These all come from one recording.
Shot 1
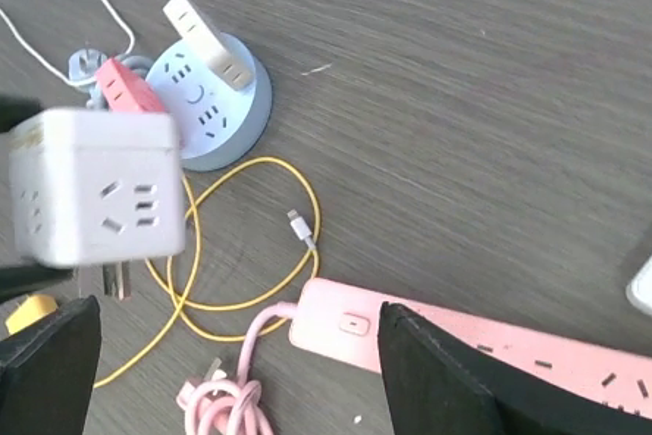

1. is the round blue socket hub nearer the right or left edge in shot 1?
left
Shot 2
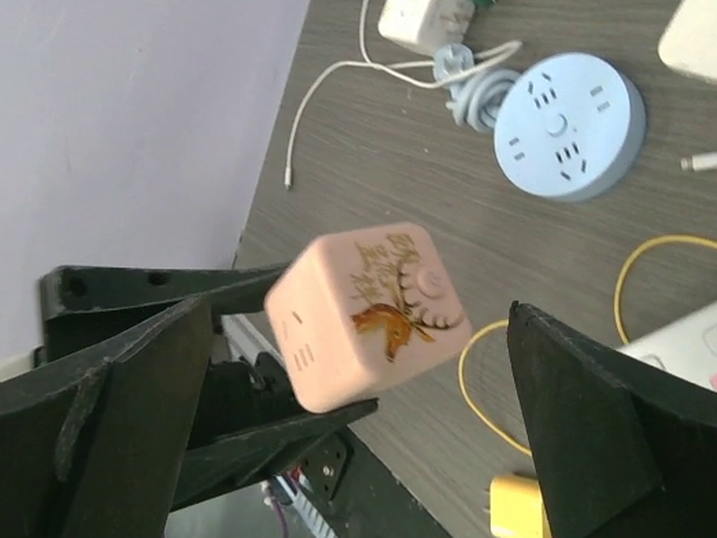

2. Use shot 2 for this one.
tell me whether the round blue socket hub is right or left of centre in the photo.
right
